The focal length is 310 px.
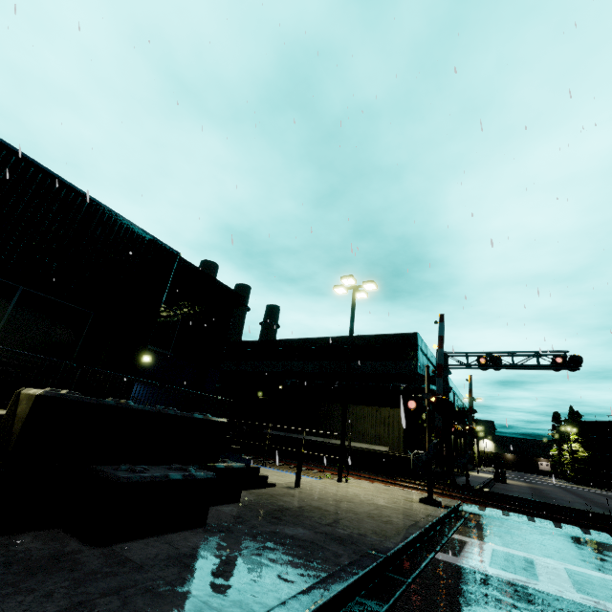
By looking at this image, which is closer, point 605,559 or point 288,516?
point 288,516

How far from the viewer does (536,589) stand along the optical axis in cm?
554

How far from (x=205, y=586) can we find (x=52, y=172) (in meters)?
8.53

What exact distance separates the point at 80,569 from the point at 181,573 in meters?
1.10

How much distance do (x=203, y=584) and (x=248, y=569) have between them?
74 centimetres

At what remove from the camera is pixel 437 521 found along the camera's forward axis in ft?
29.0

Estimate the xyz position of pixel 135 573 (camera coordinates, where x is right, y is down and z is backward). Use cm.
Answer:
(-199, 312, -357)

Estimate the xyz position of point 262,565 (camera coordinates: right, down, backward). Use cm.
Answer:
(-60, 361, -425)

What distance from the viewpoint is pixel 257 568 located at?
4.14 meters

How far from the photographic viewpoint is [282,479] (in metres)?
12.9

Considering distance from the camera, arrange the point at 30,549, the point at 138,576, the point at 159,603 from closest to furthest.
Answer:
the point at 159,603 → the point at 138,576 → the point at 30,549

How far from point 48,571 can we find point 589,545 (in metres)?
14.1

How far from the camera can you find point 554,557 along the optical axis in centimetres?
779

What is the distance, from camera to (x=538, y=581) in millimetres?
5926

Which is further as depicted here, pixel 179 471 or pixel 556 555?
pixel 556 555

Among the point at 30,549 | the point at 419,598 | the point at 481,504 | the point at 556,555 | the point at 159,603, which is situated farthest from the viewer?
the point at 481,504

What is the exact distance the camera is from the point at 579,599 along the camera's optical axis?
212 inches

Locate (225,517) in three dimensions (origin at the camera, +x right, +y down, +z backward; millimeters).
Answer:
(-1627, 4264, -6160)

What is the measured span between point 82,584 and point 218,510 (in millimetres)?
3775

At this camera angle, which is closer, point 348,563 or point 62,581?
point 62,581

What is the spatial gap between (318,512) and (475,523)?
6535mm

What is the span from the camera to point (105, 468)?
487 centimetres

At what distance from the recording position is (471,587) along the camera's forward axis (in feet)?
17.1
